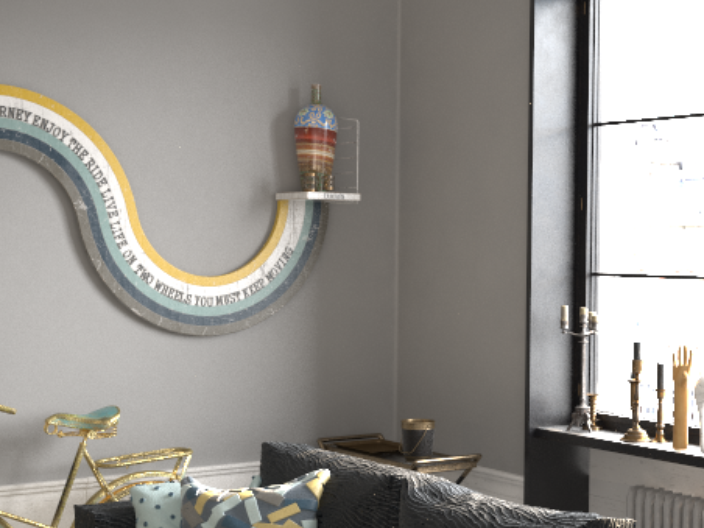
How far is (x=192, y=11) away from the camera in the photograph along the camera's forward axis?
5.61 meters

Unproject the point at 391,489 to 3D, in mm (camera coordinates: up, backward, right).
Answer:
(-704, -4293, 125)

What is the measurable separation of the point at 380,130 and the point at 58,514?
215 cm

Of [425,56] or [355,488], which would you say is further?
[425,56]

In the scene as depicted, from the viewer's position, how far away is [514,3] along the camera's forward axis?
5448 millimetres

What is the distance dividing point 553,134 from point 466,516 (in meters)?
1.93

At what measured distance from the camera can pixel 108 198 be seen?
539cm

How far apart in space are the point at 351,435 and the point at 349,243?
83cm

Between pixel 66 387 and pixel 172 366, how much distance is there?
44cm

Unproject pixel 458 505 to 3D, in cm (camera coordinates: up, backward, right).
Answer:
(-71, -402, 31)

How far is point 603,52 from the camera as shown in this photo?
5.51 metres

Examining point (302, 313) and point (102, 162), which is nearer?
point (102, 162)

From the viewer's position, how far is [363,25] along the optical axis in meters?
6.04

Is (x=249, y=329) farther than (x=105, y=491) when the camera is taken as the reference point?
Yes

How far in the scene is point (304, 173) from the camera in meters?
5.66

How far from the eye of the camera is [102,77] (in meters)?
5.41

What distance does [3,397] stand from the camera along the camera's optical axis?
523 cm

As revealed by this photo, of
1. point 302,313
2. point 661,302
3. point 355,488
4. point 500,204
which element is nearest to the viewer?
point 355,488

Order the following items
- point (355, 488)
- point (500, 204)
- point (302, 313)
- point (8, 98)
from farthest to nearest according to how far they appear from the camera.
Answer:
point (302, 313)
point (500, 204)
point (8, 98)
point (355, 488)

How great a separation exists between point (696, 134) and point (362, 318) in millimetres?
41854

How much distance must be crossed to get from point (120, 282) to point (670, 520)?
228cm

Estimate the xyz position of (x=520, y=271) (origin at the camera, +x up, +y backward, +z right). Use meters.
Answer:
(-0.03, -5.41, 0.67)

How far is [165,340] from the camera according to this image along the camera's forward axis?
18.3ft
